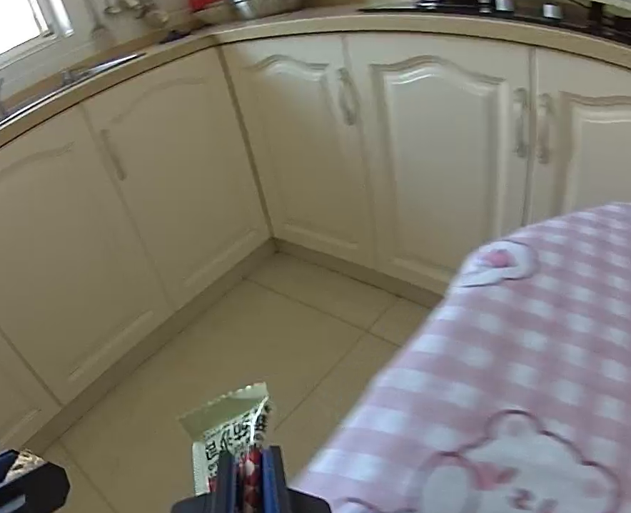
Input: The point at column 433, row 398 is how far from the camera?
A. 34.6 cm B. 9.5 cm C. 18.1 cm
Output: C.
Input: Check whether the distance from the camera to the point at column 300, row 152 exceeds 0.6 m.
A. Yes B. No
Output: A.
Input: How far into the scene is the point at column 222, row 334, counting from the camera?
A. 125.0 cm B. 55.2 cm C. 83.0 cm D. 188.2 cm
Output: A.
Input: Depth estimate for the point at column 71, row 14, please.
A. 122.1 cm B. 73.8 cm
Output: A.
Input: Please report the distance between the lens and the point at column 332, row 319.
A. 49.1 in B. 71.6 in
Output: A.
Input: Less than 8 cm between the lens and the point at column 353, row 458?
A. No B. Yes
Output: A.
